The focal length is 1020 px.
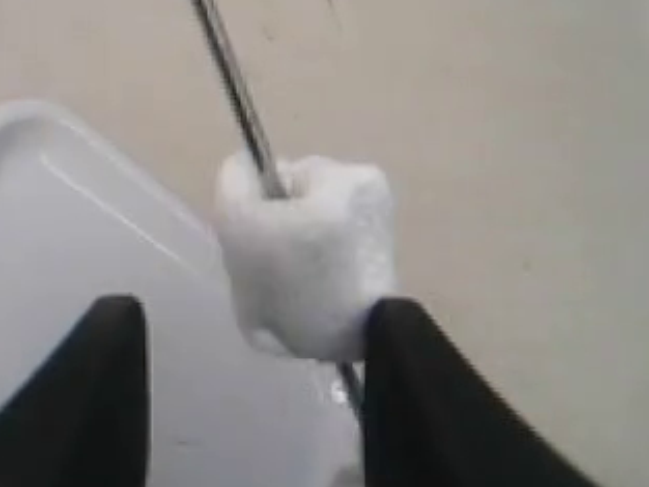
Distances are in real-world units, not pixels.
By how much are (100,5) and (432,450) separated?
0.32 m

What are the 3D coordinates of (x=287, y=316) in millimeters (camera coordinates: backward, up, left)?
(-122, -8, 4)

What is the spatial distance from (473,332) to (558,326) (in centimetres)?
8.7

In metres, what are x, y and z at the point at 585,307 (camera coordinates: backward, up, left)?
(-0.610, -0.035, -0.149)

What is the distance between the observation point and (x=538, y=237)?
23.26 inches

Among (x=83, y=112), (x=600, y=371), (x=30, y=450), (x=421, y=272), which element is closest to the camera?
(x=30, y=450)

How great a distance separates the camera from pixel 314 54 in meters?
0.47

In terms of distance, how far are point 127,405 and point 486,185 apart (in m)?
0.48

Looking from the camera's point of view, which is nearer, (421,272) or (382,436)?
(382,436)

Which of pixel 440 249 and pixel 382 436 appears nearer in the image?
pixel 382 436

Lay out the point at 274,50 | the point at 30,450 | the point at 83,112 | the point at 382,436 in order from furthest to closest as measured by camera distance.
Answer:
the point at 274,50 > the point at 83,112 > the point at 382,436 > the point at 30,450

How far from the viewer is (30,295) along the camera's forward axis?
0.32 metres

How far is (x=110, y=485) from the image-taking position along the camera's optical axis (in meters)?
0.10

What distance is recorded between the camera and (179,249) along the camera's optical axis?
1.204ft

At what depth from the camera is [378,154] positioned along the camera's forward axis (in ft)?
1.62

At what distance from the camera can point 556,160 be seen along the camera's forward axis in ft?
2.09

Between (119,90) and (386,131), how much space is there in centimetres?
16.9

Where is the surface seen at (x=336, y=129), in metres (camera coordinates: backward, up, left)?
(-0.472, 0.053, -0.006)

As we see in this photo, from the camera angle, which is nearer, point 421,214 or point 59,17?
point 59,17

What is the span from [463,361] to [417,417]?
11mm

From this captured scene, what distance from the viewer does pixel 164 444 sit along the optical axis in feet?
1.13

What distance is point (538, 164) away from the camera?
62.0cm

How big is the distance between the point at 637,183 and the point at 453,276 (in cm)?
26.7
